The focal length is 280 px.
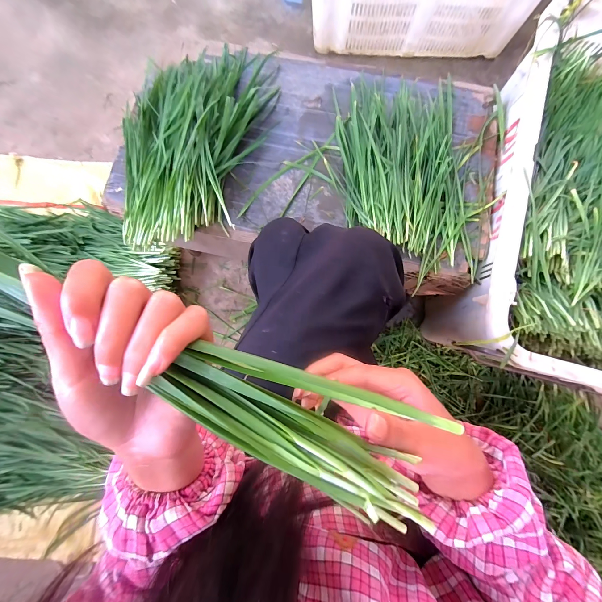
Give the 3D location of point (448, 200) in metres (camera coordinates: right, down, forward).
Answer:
(0.271, -0.184, 0.511)

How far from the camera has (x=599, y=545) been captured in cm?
58.9

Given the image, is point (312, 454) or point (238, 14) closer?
point (312, 454)

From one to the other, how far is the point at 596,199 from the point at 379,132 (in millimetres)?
405

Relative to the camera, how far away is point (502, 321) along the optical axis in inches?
16.34

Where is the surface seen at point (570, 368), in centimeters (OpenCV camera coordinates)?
(39.0, 9.7, 40.4)

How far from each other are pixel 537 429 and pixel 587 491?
0.574 ft

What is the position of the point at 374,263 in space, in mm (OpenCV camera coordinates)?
(72, -37, 275)

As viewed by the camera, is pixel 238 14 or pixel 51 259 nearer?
pixel 51 259

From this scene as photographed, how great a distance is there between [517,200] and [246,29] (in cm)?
104.2

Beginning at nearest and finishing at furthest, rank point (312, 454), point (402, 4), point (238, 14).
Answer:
point (312, 454) → point (402, 4) → point (238, 14)

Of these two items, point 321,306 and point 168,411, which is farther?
point 321,306

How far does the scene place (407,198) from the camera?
1.599 feet

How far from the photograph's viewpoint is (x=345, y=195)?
0.506 metres

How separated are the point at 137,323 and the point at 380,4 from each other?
1082 mm

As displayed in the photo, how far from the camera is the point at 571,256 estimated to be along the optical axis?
467mm

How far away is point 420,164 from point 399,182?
6.5 centimetres

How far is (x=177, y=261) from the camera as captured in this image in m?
0.749

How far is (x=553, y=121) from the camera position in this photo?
555 mm

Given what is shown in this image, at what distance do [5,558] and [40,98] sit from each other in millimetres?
1353

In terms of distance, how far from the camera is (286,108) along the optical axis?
1.839 feet

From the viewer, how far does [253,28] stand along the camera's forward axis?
3.072 ft

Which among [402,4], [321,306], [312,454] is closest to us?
[312,454]
